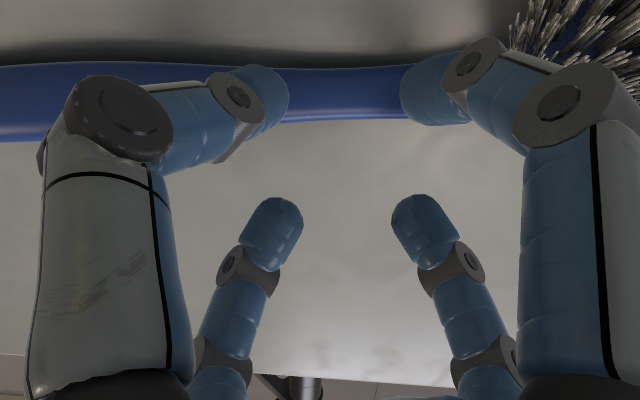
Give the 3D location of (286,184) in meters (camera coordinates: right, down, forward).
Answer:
(-0.014, -0.006, 0.186)

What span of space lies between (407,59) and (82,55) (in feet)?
0.35

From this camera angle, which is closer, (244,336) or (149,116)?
(149,116)

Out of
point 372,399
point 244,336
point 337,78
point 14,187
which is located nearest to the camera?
point 244,336

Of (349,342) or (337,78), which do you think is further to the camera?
(349,342)

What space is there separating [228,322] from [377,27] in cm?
9.7

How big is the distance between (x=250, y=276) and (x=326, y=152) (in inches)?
2.53

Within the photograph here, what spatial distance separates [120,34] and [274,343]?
0.18 meters

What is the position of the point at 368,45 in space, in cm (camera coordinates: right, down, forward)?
(1.5, -4.9, 14.6)

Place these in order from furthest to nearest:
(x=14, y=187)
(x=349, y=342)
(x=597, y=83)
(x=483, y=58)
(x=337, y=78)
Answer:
(x=349, y=342) → (x=14, y=187) → (x=337, y=78) → (x=483, y=58) → (x=597, y=83)

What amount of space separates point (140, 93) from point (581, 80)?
6.4 centimetres

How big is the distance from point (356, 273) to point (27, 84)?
0.493ft

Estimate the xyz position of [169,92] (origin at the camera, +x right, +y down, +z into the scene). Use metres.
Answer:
(-0.025, -0.018, 0.078)

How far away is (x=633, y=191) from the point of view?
0.173 ft

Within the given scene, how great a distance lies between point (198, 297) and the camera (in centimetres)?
23.9

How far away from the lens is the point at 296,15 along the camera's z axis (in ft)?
0.46

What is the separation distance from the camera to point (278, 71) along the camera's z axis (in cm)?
14.6

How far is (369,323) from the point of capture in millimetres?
245

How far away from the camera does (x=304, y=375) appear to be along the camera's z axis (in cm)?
28.5

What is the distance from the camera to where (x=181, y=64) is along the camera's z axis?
14.7cm

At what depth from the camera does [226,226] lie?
0.20 metres

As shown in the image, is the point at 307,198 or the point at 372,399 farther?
the point at 372,399

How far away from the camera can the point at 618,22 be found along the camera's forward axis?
5.04 inches
